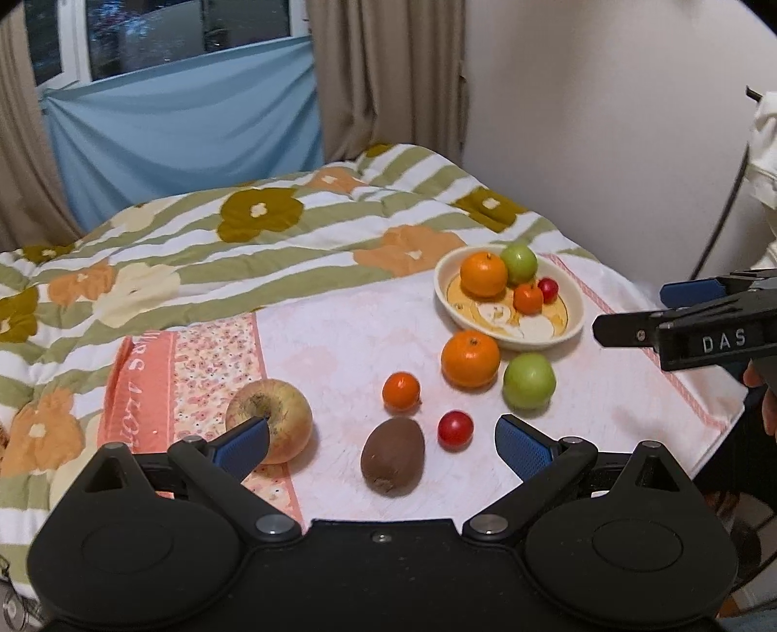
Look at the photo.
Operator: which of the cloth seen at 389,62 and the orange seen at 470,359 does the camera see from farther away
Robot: the cloth
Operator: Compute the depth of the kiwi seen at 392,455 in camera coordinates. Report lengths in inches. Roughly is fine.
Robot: 11 in
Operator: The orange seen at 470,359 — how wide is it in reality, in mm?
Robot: 58 mm
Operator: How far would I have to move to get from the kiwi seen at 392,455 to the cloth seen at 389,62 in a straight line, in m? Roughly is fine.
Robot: 1.36 m
